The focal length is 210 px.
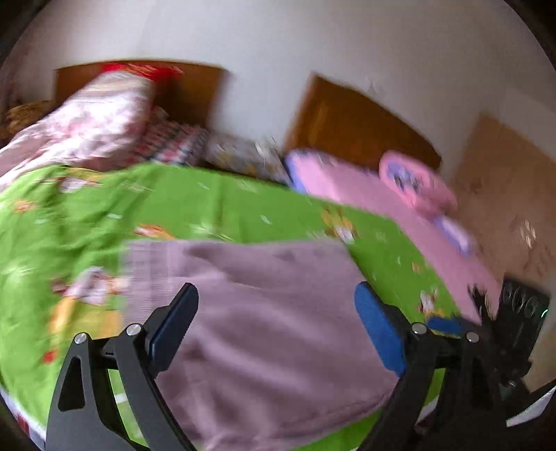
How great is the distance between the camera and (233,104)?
52.45 inches

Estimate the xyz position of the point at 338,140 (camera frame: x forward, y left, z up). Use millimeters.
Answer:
(1492, -471, 681)

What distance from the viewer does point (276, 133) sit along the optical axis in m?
1.540

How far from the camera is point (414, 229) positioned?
40.94 inches

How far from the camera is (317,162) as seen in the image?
125.1 cm

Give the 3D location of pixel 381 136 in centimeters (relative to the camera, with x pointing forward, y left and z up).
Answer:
(155.9, -89.3, 79.6)

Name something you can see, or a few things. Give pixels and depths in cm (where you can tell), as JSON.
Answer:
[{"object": "green bed", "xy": [215, 201], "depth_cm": 42.0}, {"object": "mauve pants", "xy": [263, 312]}]

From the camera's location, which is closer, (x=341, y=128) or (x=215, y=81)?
(x=215, y=81)

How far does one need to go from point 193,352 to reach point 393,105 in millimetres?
2147

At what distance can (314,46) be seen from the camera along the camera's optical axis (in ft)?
3.666

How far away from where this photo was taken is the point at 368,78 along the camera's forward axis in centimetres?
132.1

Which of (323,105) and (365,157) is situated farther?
(365,157)

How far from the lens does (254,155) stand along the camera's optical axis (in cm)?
129.7

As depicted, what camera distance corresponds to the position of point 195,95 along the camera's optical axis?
47.04 inches

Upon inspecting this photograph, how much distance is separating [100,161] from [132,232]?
596 mm

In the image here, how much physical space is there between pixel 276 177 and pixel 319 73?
2.950 ft

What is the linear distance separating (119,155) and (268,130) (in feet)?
3.665

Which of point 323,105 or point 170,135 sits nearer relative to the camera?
point 170,135
